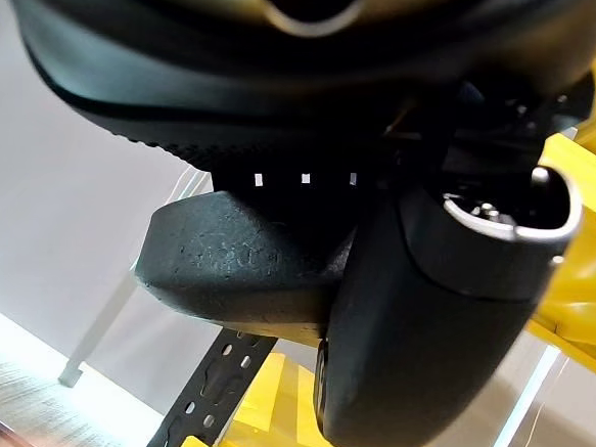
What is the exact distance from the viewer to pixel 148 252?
0.103m

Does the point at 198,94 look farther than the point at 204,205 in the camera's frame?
No

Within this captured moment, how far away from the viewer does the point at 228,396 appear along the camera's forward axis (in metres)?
0.317

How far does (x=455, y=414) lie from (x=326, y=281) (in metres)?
0.045

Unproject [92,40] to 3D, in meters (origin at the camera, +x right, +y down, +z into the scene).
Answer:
(-0.032, -0.028, 0.050)

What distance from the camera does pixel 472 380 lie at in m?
0.068

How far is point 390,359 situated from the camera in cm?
7.0

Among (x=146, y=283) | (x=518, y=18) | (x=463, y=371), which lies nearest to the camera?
(x=518, y=18)

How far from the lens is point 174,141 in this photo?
6.4cm

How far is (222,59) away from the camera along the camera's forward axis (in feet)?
0.169

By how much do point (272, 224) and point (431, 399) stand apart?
0.061 meters

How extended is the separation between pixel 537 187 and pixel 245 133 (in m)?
0.059

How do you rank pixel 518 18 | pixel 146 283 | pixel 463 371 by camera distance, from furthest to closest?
pixel 146 283
pixel 463 371
pixel 518 18

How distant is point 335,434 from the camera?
0.090 m

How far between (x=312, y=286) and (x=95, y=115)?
61mm

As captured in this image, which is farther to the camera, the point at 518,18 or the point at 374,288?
the point at 374,288

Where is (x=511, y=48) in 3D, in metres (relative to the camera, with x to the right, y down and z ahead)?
(0.033, -0.027, 0.048)

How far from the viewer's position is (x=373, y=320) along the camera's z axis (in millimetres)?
69

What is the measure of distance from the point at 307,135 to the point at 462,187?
0.033 m

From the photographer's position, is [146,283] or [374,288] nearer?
[374,288]

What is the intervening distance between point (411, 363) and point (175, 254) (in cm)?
7.4

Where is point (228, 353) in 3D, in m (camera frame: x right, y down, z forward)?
(-0.076, 0.143, 0.337)

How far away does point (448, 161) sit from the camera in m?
0.061
